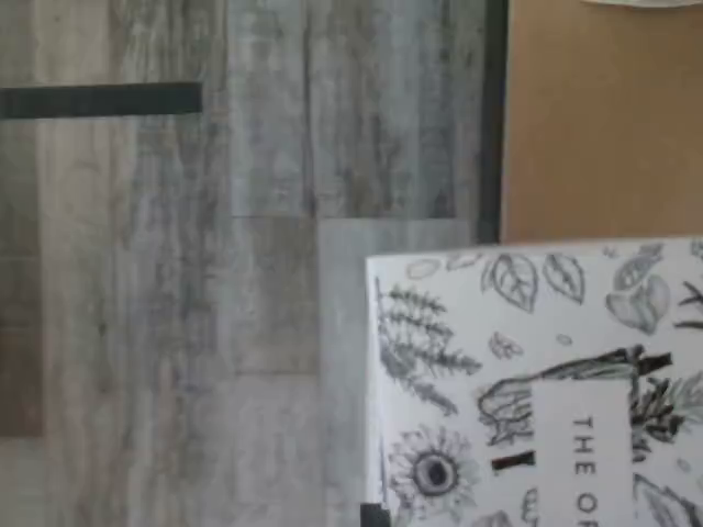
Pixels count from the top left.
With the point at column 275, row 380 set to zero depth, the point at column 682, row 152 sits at -9cm.
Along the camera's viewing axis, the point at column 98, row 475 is 42cm out.
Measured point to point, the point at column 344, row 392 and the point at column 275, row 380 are 4cm apart.
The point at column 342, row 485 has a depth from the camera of 41cm.
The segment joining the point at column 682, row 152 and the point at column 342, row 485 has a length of 27cm.
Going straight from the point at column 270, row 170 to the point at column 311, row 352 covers 11cm.
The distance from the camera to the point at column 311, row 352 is 41cm.
